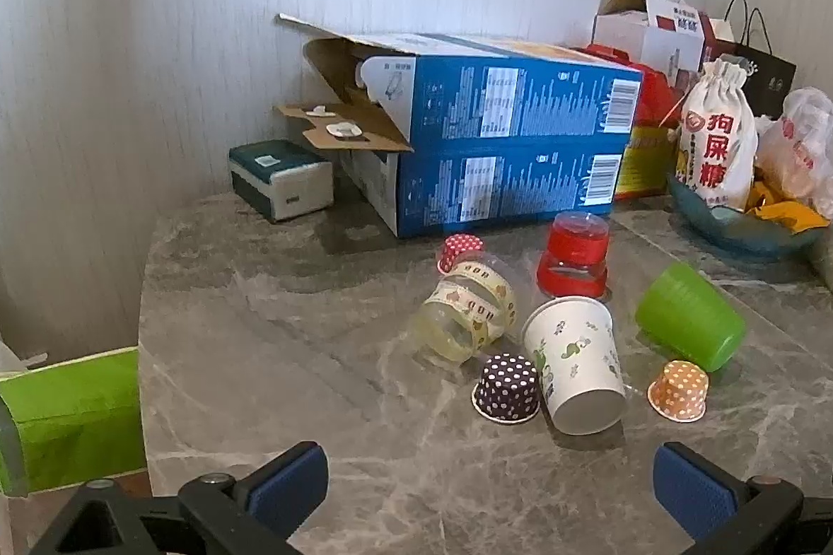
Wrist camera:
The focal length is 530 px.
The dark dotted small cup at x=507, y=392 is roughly 4.6 centimetres across.
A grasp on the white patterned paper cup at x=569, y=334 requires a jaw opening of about 5.5 centimetres.
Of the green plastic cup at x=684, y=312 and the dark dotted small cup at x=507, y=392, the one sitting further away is the green plastic cup.
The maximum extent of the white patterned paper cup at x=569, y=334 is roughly 9.9 centimetres.
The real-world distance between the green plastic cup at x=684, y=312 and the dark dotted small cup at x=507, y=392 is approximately 17.5 centimetres.
